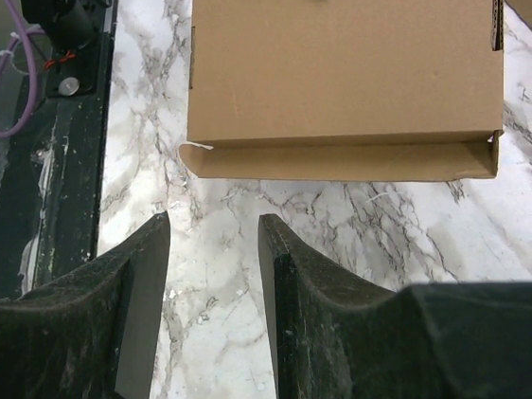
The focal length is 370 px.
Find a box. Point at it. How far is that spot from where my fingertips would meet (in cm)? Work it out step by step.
Where the fingertips would meet: at (213, 220), depth ≈ 14.9 cm
Box: at (371, 80), depth ≈ 21.7 cm
Ahead = object depth - fingertip depth = 21.7 - 14.9 = 6.8 cm
Right of the fingertips ≈ 8.9 cm
Down from the fingertips ≈ -7.3 cm
Total distance = √(ahead² + right² + down²) = √(6.8² + 8.9² + (-7.3)²) = 13.4 cm
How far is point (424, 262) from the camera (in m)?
0.348
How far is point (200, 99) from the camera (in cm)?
28.2
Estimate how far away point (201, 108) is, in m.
0.282
